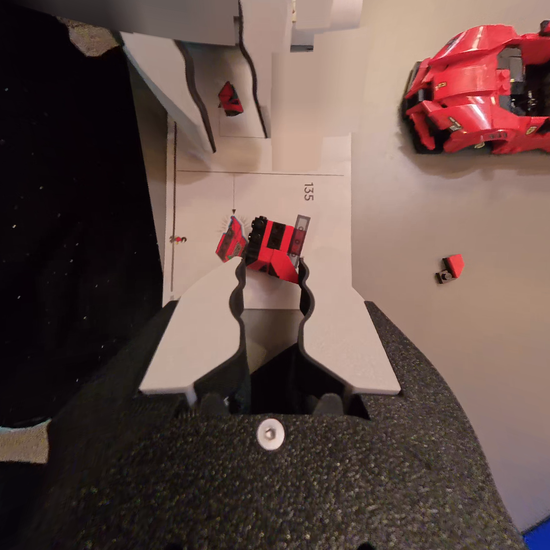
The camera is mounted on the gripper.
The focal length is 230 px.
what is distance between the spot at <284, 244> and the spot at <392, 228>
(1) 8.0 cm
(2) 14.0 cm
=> (1)
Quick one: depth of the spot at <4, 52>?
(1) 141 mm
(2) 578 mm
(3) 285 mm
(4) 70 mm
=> (1)
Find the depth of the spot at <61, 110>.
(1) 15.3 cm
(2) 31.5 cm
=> (1)
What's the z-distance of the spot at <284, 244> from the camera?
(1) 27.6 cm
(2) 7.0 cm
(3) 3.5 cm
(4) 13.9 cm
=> (4)
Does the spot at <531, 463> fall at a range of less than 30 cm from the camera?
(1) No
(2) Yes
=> (2)
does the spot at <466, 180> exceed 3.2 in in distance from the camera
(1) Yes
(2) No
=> (1)
